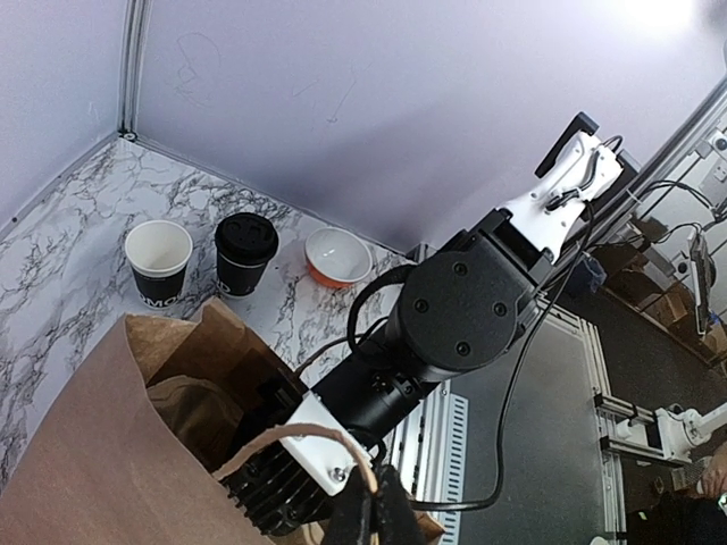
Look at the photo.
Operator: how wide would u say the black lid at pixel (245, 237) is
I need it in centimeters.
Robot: roughly 8.5 cm
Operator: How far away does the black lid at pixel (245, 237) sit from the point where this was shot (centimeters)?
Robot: roughly 48.6 cm
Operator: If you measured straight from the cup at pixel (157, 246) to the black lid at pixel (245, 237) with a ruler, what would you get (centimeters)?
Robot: roughly 13.0 cm
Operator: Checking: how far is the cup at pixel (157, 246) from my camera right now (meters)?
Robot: roughly 0.471 m
